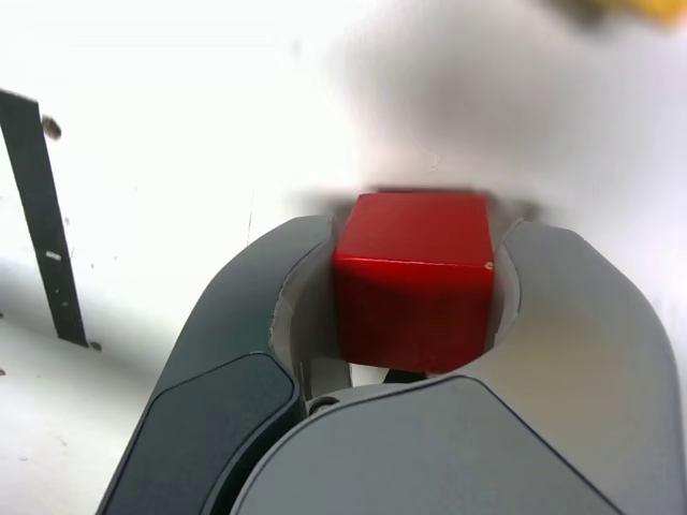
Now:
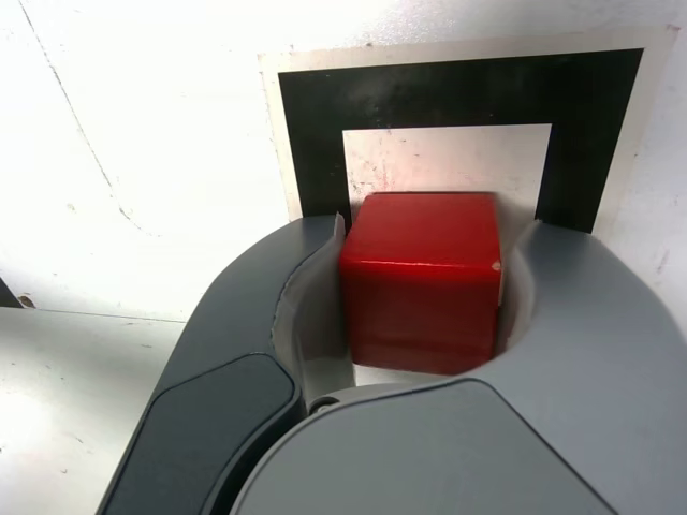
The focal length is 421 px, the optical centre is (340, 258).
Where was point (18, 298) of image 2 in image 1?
[89, 341]
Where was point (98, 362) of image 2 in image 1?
[134, 400]
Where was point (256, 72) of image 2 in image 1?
hidden
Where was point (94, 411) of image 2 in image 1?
[100, 428]
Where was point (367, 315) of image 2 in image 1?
moved
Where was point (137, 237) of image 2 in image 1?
hidden
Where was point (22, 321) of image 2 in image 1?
[77, 355]
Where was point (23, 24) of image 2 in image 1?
[243, 214]
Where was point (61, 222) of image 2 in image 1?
[177, 315]
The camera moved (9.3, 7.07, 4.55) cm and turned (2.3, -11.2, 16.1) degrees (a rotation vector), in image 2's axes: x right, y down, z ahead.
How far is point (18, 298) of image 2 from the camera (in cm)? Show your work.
Same point in image 1: (89, 341)
Lens distortion: small
Without the rotation = (89, 341) rotated by (-2.3, 11.2, -16.1) degrees = (219, 402)
Parallax in x = 219 - 18 = 201 px
Pixels from centre = 219 - 340 = -121 px
Depth = (focal length × move right - pixels from centre × move ahead) / parallax = (421 × 9.3 - (-121) × 4.55) / 201 = (3915.3 - (-550.55)) / 201 = 4465.85 / 201 = 22.2 cm
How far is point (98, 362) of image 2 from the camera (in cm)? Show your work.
Same point in image 1: (134, 400)
Lens distortion: small
Without the rotation = (134, 400) rotated by (-2.3, 11.2, -16.1) degrees = (271, 448)
Parallax in x = 271 - 98 = 173 px
Pixels from centre = 271 - 340 = -69 px
Depth = (focal length × move right - pixels from centre × move ahead) / parallax = (421 × 9.3 - (-69) × 4.55) / 173 = (3915.3 - (-313.95)) / 173 = 4229.25 / 173 = 24.4 cm
